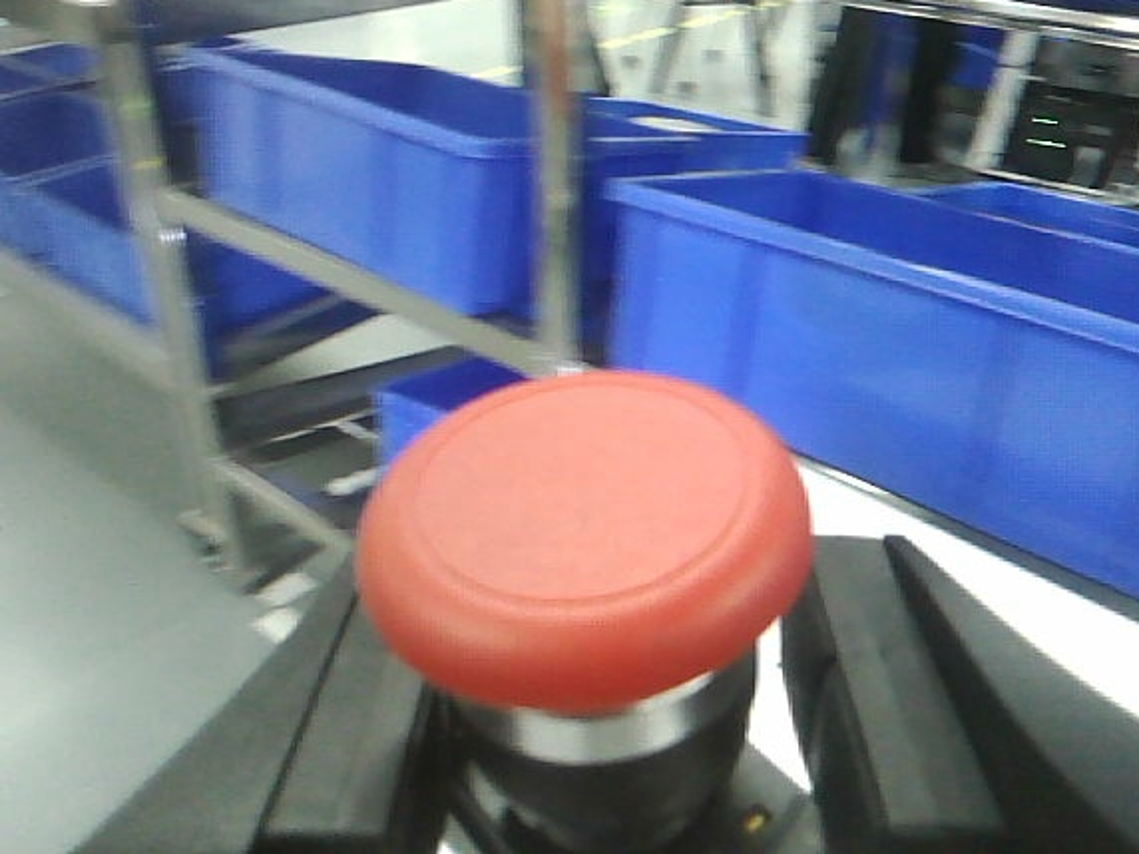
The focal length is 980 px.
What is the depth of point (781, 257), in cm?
73.2
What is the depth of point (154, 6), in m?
1.159
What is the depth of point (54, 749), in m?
1.285
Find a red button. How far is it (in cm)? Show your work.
Position in the image: (590, 536)
Endpoints: (359, 575), (806, 511)
Apparent span = √((806 − 359)² + (575 − 511)²) = 452 px
Real span ≈ 3.7 cm
Distance = focal length × real span / apparent span = 980 × 3.7 / 452 = 8.0 cm
